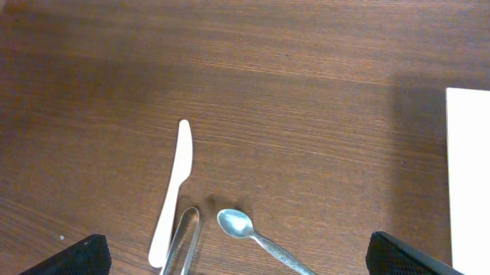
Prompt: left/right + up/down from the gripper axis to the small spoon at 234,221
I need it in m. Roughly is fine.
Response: Left 0.01 m; down 0.13 m.

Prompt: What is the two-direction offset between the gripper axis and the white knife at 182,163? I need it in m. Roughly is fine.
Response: Left 0.07 m; down 0.09 m.

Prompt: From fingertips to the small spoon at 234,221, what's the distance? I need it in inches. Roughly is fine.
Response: Approximately 9 in.

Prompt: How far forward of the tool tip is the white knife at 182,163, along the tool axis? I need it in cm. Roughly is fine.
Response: Approximately 23 cm.

